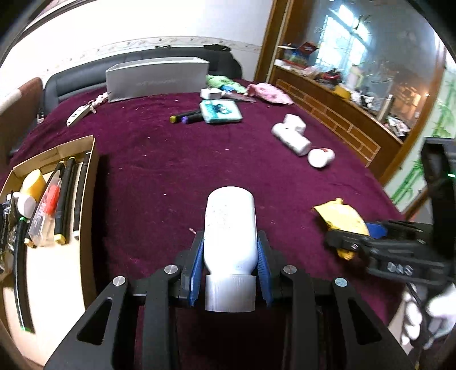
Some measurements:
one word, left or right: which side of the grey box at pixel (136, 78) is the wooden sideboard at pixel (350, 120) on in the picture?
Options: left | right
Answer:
right
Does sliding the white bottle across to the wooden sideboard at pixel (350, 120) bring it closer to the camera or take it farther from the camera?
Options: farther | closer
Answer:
farther
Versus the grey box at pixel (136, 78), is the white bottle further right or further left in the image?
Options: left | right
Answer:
right
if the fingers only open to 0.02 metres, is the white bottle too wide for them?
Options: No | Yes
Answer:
Yes
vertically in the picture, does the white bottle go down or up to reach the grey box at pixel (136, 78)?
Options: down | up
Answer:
up
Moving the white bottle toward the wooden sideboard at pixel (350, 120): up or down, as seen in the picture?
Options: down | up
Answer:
up
